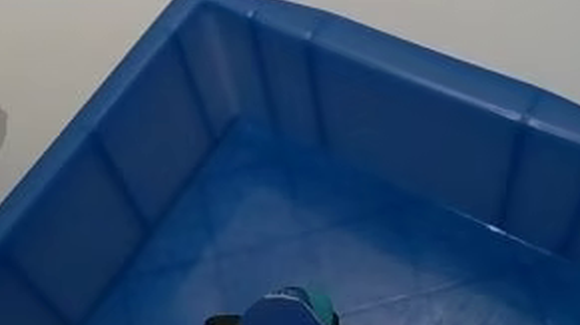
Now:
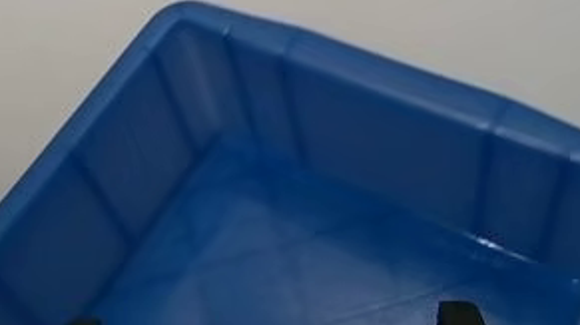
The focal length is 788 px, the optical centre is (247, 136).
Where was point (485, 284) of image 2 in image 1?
[509, 278]
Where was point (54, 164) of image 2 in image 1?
[73, 146]
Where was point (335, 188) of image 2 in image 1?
[356, 177]
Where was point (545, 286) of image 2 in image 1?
[569, 281]
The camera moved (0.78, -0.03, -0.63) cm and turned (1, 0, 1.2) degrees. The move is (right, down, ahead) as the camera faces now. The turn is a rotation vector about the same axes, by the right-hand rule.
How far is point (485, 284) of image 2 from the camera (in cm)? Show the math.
Same point in image 1: (509, 278)
Lens distortion: small
Corrected for the turn = (509, 278) rotated by (-1, 0, -1.2) degrees = (513, 287)
Shift in x = 513 - 485 = 28 px
Pixels from centre = 513 - 247 = 266 px
Depth = (focal length · move right - pixels from centre · move ahead) / shift = (788 · 0.78 - 266 · (-0.63)) / 28 = (614.64 - (-167.58)) / 28 = 782.22 / 28 = 27.9 cm
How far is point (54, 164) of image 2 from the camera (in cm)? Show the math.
Same point in image 1: (73, 146)
Lens distortion: small
Corrected for the turn = (73, 146) rotated by (-1, 0, -1.2) degrees = (73, 163)
Shift in x = 73 - 54 = 19 px
Pixels from centre = 73 - 247 = -174 px
Depth = (focal length · move right - pixels from centre · move ahead) / shift = (788 · 0.78 - (-174) · (-0.63)) / 19 = (614.64 - 109.62) / 19 = 505.02 / 19 = 26.6 cm
